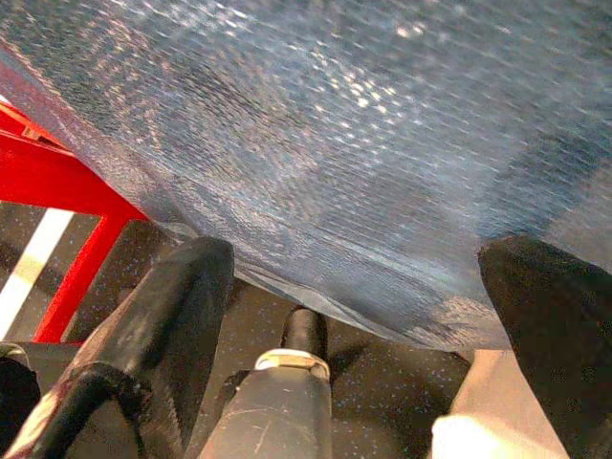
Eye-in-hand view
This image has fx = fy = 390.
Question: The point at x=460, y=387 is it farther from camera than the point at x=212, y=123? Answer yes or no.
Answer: Yes.

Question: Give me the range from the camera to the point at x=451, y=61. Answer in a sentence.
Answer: Measured from the camera, the point at x=451, y=61 is 64 mm away.

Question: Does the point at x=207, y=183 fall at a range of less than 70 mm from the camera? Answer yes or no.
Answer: No.

